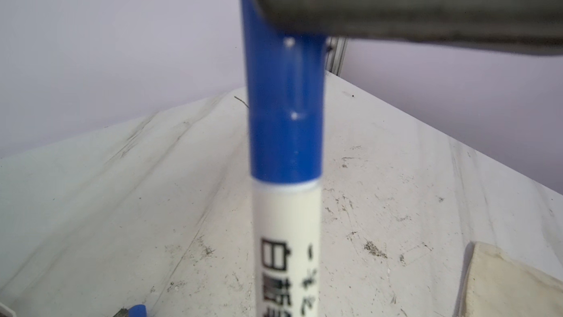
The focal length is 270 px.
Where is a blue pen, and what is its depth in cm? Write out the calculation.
Location: (298, 213)
Edge pixels: (252, 196), (321, 193)
Size in the image = √((321 - 252)² + (196 - 193)²) = 69 px
True size ≈ 1.2 cm
Distance from the camera = focal length × true size / size in the image = 270 × 1.2 / 69 = 4.7 cm
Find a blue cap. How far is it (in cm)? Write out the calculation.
Location: (268, 62)
Edge pixels: (246, 77), (324, 72)
Size in the image = √((324 - 246)² + (77 - 72)²) = 78 px
True size ≈ 1.2 cm
Distance from the camera = focal length × true size / size in the image = 270 × 1.2 / 78 = 4.2 cm
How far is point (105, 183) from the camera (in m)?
0.326
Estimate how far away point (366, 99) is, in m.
0.588
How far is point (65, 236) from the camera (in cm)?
27.3
